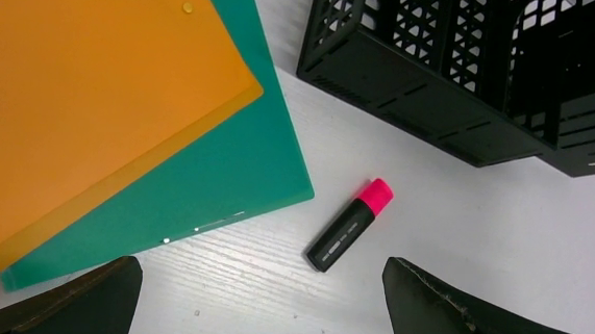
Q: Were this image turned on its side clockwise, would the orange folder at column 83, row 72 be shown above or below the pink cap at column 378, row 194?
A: above
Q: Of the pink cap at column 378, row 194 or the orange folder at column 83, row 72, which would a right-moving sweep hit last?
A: the pink cap
